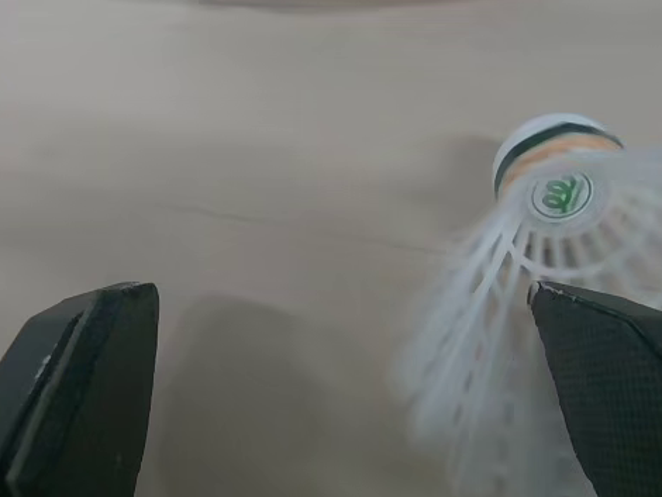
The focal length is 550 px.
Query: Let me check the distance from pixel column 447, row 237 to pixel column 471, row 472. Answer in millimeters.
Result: The distance is about 47 millimeters.
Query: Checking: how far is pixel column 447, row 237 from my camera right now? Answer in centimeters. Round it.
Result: I'd estimate 12 centimeters.
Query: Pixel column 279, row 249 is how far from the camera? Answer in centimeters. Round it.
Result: Depth: 11 centimeters.
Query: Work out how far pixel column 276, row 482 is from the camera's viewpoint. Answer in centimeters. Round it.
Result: Roughly 9 centimeters from the viewpoint.
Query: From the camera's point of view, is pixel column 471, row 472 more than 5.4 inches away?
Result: no
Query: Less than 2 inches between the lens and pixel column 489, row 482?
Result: no
